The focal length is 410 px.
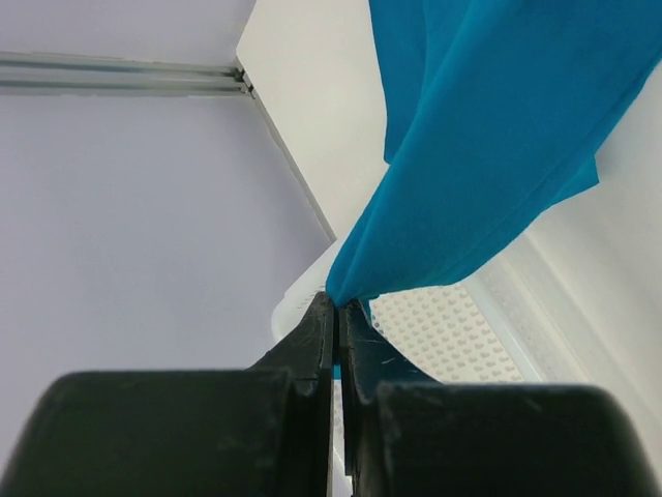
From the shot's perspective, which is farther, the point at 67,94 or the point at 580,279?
the point at 67,94

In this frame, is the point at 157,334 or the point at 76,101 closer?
the point at 157,334

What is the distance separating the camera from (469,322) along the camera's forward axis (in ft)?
1.261

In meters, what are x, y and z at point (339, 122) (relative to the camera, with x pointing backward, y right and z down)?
(-0.450, 0.004, -0.141)

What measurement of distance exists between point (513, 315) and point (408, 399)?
356mm

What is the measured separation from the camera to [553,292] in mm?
325

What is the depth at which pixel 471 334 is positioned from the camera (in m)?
0.384

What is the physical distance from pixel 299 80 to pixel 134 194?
23.3cm

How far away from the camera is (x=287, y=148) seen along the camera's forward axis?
0.552m

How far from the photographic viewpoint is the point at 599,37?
0.286m

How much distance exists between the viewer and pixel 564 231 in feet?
1.012

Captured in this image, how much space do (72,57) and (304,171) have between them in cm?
29.6

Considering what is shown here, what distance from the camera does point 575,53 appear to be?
0.949ft

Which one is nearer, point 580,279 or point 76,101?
point 580,279

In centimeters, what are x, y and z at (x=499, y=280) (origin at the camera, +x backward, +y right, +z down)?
(-35.5, 14.3, 2.7)

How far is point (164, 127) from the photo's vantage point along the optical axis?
0.521 m

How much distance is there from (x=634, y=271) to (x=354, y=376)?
0.964 feet
